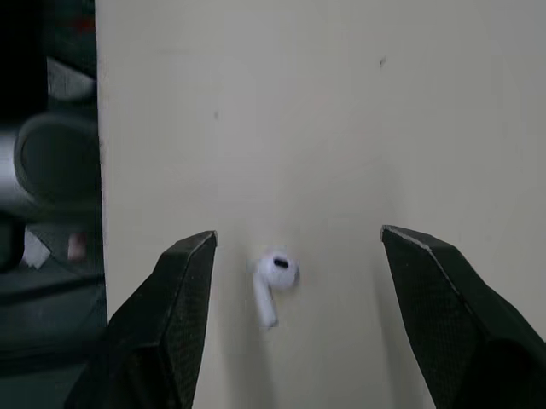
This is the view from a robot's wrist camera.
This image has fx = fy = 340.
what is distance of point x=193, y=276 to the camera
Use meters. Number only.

0.078

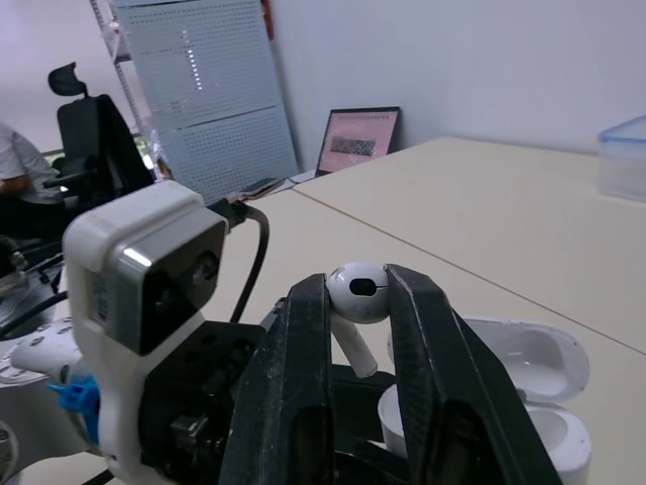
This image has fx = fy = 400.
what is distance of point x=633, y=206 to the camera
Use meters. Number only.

0.471

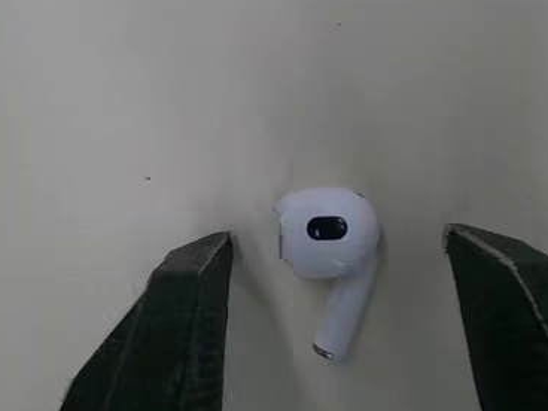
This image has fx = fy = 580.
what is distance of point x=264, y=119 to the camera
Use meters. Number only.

0.113

